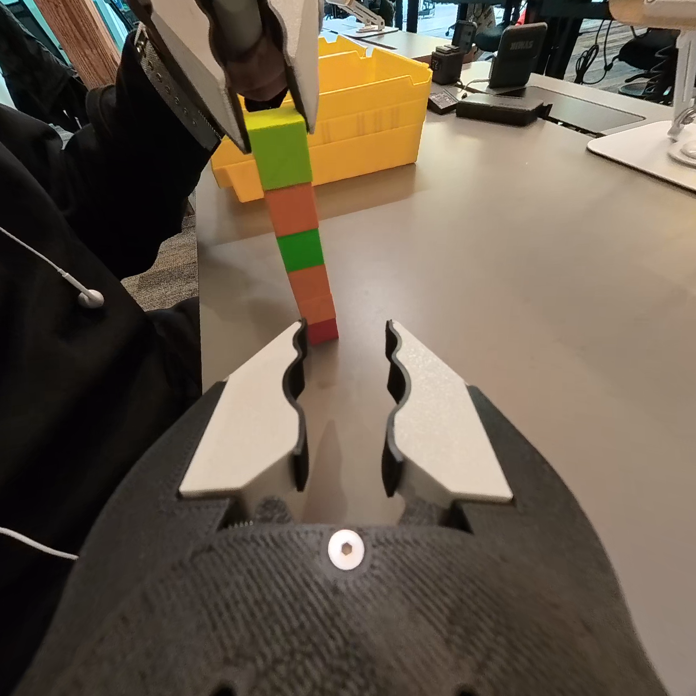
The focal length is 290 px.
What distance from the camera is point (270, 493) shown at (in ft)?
0.221

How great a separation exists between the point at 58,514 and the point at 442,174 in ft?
1.690

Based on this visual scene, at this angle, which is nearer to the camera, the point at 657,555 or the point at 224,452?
the point at 224,452

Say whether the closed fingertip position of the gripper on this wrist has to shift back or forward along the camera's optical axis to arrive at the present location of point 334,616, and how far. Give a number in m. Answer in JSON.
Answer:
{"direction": "back", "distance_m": 0.110}

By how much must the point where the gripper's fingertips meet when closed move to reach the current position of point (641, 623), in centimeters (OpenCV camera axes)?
(13.0, 13.6, -2.4)

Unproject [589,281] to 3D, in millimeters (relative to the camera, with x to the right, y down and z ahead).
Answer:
(213, -58, 257)

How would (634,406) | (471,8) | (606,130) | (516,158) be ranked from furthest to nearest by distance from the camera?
(471,8), (606,130), (516,158), (634,406)

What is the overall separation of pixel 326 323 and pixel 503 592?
19.5 cm

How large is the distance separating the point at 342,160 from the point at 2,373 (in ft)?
1.335

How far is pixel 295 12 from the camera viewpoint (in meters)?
0.124

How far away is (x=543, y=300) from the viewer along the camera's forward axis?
250 mm

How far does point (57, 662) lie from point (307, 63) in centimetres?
19.3

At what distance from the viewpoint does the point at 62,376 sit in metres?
0.200

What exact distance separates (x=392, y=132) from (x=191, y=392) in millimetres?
408

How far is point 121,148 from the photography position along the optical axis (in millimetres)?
264

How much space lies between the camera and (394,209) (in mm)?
363

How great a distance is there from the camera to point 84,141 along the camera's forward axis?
10.66 inches

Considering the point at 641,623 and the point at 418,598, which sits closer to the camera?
the point at 418,598

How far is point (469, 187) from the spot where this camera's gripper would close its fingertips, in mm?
335

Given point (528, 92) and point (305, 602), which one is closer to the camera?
point (305, 602)

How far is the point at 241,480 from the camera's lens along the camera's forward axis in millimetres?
64

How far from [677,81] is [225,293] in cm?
58.1

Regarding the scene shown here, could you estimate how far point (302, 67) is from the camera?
127 millimetres

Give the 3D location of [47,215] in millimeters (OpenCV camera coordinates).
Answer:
(-241, -106, 234)

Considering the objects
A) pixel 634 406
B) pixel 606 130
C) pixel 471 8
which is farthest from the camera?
pixel 471 8

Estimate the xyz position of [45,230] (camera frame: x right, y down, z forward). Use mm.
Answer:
(-238, -93, 230)

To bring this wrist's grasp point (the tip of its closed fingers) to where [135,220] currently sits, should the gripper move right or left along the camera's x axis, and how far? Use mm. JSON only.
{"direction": "left", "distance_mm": 225}
